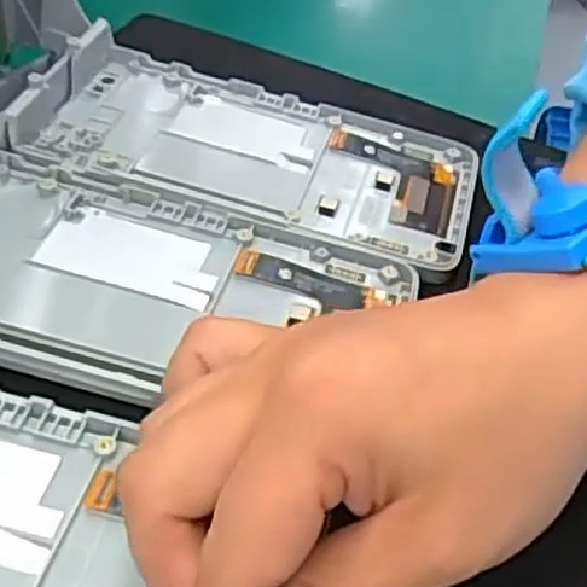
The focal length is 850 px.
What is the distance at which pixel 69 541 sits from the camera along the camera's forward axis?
0.689 ft

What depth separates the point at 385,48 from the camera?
2.218ft

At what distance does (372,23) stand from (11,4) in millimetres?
361

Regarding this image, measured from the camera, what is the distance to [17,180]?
298 millimetres

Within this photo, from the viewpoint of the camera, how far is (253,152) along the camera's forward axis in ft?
1.083

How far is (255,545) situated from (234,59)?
289mm

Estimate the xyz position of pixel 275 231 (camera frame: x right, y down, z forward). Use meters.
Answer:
(-0.006, -0.022, 0.293)

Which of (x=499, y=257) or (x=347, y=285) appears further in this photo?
(x=347, y=285)

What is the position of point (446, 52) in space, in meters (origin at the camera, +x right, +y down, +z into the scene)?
(0.124, -0.196, 0.675)

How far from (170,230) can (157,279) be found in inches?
0.96

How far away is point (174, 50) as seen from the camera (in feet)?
1.344

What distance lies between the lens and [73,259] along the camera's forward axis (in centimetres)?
27.6

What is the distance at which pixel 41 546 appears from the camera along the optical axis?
8.23 inches

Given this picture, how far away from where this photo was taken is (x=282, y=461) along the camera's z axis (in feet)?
0.527

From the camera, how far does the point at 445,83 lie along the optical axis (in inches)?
27.54

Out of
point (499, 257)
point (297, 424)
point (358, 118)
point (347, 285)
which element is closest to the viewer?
point (297, 424)

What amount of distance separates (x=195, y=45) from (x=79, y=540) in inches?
10.37

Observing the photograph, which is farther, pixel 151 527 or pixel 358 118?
pixel 358 118

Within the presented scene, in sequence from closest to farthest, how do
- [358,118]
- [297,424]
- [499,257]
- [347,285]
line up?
1. [297,424]
2. [499,257]
3. [347,285]
4. [358,118]

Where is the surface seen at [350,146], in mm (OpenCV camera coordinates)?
(23, -59, 337)

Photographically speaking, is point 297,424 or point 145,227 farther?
point 145,227

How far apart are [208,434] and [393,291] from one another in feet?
0.407

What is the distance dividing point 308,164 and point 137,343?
11.1 centimetres
